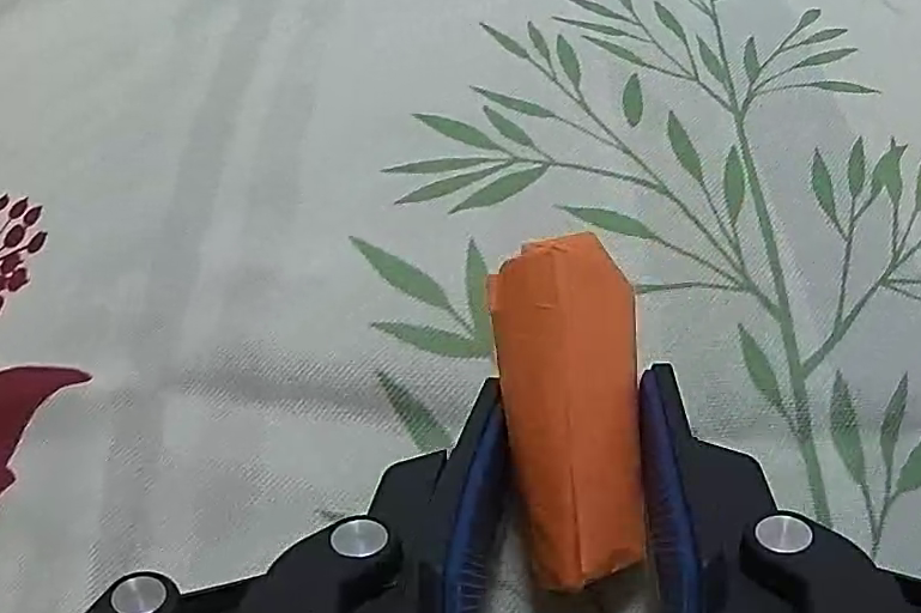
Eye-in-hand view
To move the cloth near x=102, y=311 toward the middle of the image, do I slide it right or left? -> Right.
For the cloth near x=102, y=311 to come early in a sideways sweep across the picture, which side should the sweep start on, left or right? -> Left.
